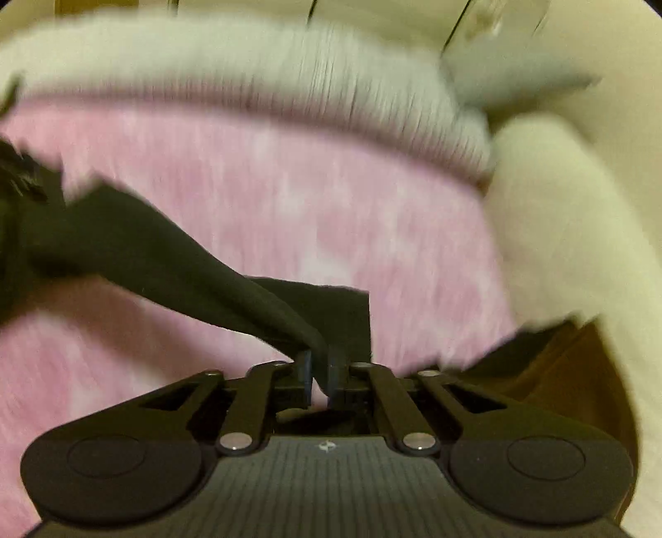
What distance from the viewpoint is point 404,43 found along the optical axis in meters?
1.277

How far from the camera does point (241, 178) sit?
50.9 cm

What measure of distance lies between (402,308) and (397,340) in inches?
2.19

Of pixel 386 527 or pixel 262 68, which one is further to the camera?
pixel 262 68

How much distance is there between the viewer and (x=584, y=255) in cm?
38.2

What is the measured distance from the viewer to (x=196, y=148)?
1.723 feet

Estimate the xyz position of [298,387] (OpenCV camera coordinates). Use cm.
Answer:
(-0.9, 3.2, 8.7)

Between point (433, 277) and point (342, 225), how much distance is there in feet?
0.573

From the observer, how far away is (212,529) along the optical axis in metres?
0.033

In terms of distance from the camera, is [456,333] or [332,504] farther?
[456,333]

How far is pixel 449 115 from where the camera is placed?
609mm

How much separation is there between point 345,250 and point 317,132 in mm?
348

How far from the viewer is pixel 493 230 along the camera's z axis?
0.612m

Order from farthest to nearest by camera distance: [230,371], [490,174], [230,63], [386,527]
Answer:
[490,174] → [230,63] → [230,371] → [386,527]

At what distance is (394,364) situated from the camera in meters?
0.391

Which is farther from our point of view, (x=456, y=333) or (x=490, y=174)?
(x=490, y=174)

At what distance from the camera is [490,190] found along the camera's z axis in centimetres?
66.3

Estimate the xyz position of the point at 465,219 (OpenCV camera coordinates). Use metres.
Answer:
(0.299, -0.130, 0.618)

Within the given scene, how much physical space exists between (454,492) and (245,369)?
12.90 inches

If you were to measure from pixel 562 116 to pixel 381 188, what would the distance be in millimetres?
559

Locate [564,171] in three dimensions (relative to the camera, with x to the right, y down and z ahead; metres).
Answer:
(0.488, -0.224, 0.468)

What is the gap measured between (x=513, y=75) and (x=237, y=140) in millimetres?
697

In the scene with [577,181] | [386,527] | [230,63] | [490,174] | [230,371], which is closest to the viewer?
[386,527]
